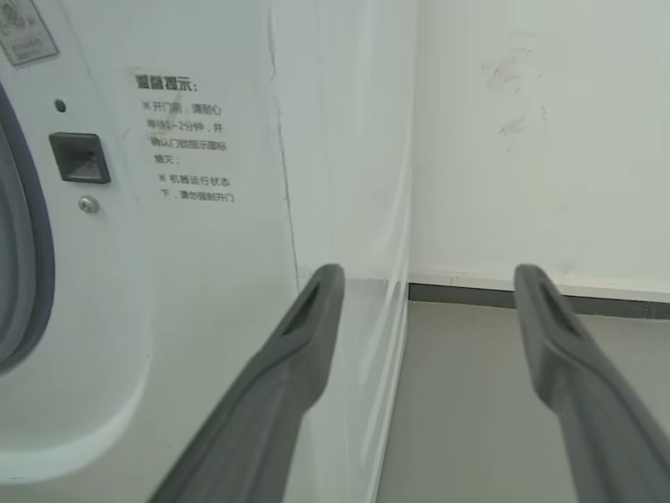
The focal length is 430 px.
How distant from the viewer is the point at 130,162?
7.34 inches

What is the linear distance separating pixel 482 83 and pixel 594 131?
21.1 centimetres

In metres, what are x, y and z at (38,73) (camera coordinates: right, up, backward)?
(-0.122, 0.074, -0.203)

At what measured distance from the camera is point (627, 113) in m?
0.642

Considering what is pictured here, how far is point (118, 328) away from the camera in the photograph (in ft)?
0.882

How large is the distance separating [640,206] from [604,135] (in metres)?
0.153

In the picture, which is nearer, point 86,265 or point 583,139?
point 86,265

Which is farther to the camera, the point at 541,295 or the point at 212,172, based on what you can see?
the point at 212,172

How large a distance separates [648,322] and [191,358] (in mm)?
904

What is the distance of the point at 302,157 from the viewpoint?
192 millimetres

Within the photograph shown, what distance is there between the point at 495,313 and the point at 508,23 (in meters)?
0.544

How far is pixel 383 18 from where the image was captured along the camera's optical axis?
0.343 metres

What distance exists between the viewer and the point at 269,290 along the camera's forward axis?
0.664 feet

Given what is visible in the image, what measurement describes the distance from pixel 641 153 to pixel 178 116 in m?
0.766

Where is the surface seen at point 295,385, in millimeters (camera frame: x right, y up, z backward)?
(-7, -25, -85)

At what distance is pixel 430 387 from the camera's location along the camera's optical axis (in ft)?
2.342

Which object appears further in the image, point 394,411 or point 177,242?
point 394,411

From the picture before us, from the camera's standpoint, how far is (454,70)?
0.708 meters

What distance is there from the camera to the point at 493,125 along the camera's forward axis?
0.726 metres

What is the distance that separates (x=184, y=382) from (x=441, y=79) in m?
0.650

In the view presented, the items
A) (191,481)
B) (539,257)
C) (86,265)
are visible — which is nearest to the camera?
(191,481)

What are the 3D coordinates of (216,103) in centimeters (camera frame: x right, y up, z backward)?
(-4.1, 5.3, -16.6)

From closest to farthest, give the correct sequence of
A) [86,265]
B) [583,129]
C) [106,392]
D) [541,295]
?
[541,295] < [86,265] < [106,392] < [583,129]
